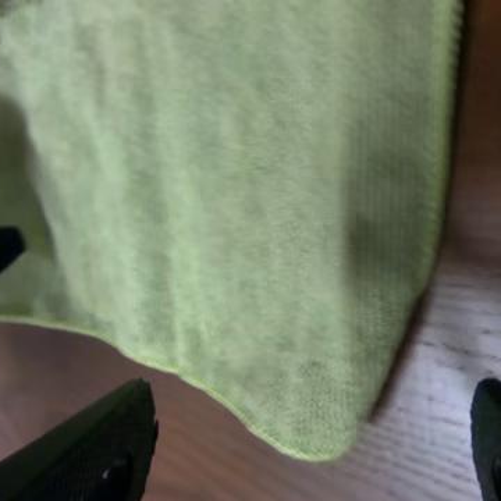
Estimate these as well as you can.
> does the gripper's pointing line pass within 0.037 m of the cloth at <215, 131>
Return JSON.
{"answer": false}
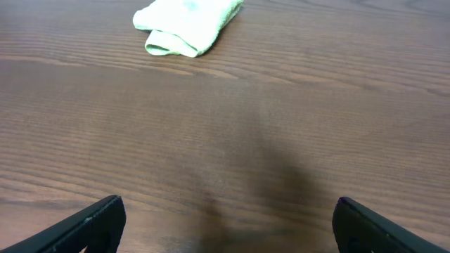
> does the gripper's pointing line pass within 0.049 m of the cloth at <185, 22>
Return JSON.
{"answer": false}
